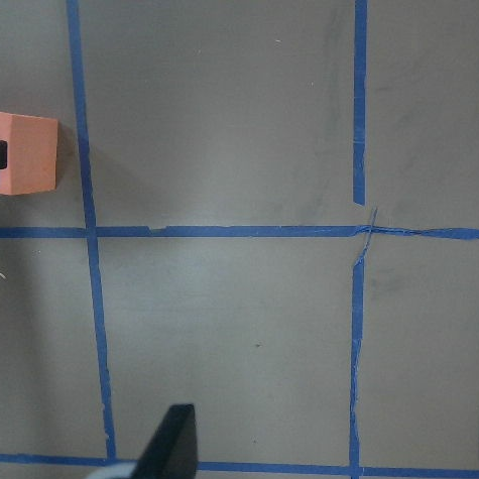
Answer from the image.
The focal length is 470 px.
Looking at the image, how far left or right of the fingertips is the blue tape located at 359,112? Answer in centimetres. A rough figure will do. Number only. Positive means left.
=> -4
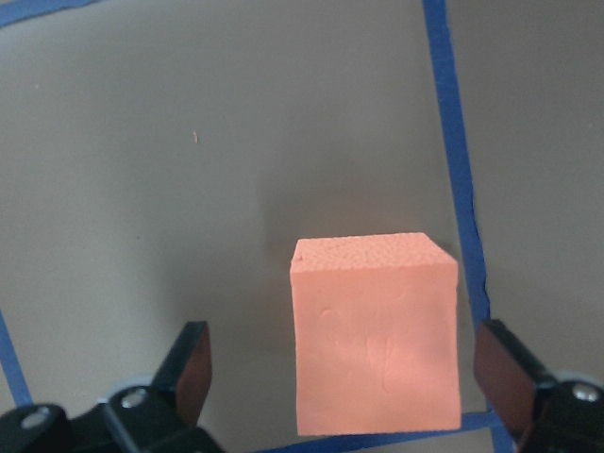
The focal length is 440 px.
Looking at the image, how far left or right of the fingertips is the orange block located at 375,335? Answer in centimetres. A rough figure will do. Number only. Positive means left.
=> -1
